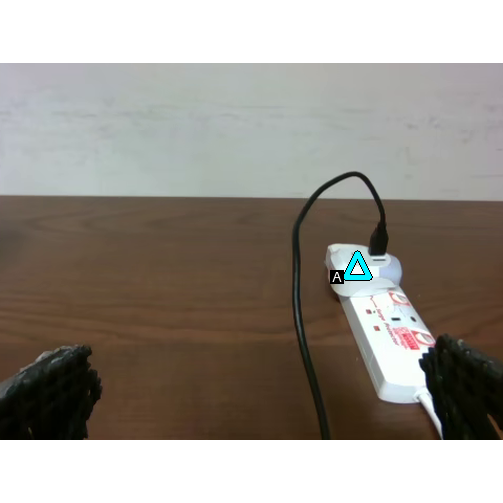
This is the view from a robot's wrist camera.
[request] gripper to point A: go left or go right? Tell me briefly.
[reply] The answer is right.
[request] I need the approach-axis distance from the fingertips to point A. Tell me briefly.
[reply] 9.0in forward.
